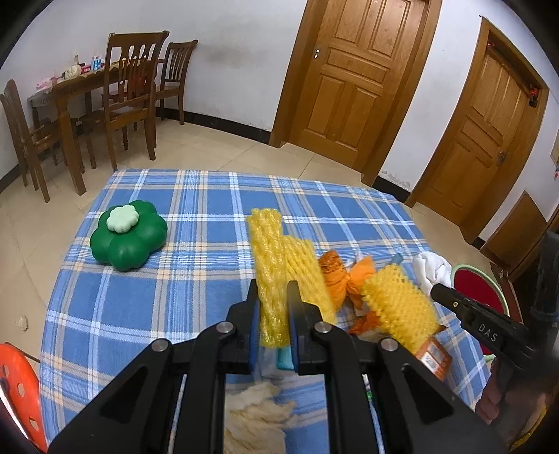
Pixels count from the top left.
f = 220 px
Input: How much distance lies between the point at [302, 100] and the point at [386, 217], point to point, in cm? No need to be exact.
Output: 173
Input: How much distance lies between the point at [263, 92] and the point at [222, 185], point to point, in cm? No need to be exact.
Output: 164
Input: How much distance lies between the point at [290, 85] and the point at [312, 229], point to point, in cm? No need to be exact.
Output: 161
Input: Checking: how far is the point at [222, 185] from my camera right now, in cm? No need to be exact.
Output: 31
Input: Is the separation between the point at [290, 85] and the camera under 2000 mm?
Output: yep
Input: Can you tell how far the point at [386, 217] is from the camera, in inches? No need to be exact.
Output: 14
